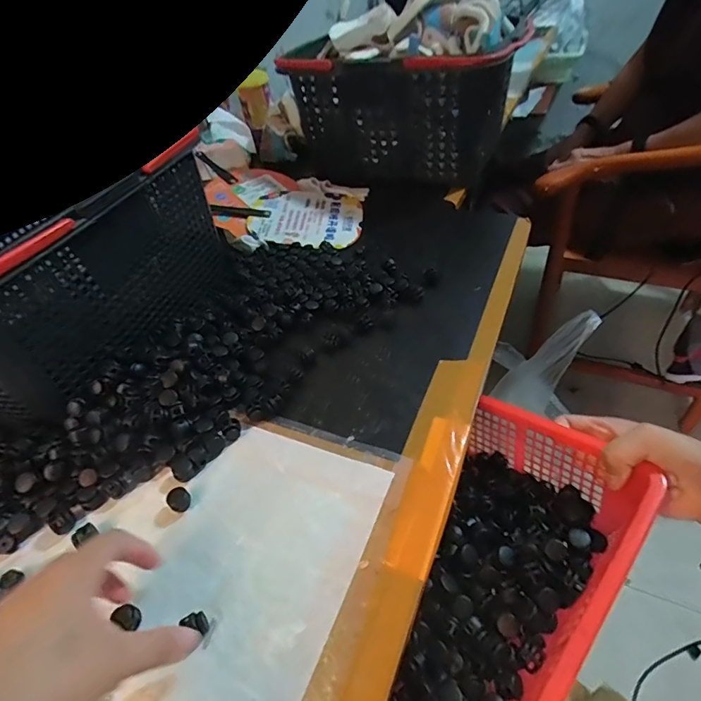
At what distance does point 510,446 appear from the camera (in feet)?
1.355

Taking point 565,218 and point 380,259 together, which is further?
point 565,218

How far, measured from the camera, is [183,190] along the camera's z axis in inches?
18.56

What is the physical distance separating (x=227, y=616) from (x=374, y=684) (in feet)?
0.338

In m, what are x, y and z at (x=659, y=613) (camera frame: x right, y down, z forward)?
(0.635, 0.541, 0.893)

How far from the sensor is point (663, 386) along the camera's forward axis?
1.086 m

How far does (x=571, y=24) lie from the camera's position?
1356 millimetres

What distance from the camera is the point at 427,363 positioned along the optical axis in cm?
42.7

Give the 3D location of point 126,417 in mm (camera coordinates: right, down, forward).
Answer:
(-197, 59, 382)

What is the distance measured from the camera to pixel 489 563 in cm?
34.5

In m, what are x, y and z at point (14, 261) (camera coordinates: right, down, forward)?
(-0.246, -0.065, 0.318)

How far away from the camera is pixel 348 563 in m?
0.304

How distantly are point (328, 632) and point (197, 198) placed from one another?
1.448 ft

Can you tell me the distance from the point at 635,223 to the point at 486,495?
0.934 m

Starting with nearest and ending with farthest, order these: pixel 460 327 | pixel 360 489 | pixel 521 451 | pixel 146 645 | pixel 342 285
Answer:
1. pixel 146 645
2. pixel 360 489
3. pixel 521 451
4. pixel 460 327
5. pixel 342 285

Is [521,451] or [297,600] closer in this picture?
[297,600]

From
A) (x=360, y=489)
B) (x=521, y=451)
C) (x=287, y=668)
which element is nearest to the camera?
(x=287, y=668)

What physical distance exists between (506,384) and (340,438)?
2.577 feet

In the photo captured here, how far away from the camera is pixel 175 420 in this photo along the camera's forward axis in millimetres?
377

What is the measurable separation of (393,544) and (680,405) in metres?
1.181

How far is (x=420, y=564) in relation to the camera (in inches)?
11.70

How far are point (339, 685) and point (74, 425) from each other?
11.61 inches

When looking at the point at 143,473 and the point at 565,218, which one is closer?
the point at 143,473
